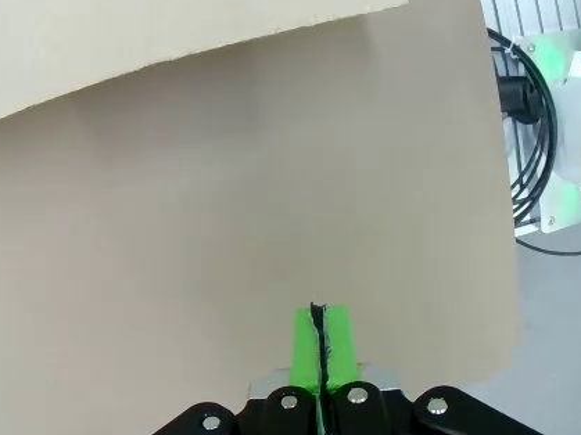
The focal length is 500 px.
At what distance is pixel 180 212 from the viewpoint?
38.7cm

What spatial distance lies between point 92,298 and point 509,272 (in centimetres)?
37.1

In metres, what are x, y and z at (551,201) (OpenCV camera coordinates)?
(0.316, -0.017, 0.553)

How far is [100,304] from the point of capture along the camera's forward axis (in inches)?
15.82

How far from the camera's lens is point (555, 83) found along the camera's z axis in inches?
20.16

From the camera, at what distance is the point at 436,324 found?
438 millimetres

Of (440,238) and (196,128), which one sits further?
(440,238)

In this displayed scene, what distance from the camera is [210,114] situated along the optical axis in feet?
1.208

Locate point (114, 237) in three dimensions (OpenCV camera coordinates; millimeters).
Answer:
(-142, 17, 387)

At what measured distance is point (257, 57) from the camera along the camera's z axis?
360mm

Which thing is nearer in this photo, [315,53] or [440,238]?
[315,53]

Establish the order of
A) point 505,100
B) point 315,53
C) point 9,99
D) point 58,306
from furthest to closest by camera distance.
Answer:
point 505,100 > point 58,306 > point 315,53 > point 9,99

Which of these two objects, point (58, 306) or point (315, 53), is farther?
point (58, 306)

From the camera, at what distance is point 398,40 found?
36.5 centimetres

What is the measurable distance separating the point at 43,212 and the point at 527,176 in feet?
1.619

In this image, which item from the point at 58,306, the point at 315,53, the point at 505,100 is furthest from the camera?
the point at 505,100

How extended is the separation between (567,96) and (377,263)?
30.5cm

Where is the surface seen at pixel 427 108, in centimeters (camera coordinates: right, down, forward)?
(10.9, -8.6, 38.2)

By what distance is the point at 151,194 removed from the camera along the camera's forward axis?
38.0 cm

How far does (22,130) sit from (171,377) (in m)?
0.247

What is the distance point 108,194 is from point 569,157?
478mm

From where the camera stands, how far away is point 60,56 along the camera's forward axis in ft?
0.771

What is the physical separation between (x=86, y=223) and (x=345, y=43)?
24.9cm
